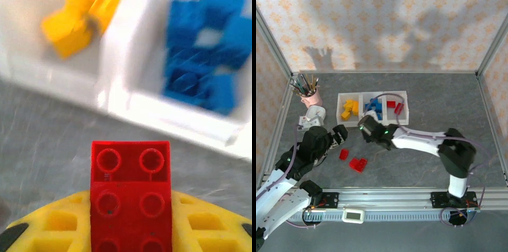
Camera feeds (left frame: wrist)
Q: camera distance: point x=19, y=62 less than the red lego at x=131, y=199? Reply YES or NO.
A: NO
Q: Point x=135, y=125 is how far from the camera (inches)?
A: 8.3 in
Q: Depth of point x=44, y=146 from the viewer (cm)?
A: 21.6 cm
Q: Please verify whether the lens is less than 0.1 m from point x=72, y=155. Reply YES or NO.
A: NO
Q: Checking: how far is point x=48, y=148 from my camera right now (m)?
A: 0.214 m
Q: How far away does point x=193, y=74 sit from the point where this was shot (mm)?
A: 172 mm
